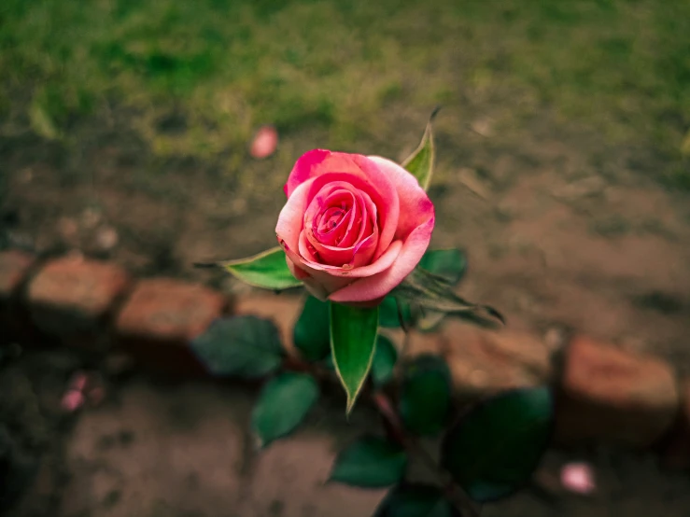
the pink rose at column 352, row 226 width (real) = 0.061m
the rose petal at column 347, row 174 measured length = 0.045m
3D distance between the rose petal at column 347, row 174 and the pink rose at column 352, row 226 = 0.024m
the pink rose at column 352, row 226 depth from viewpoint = 0.331m
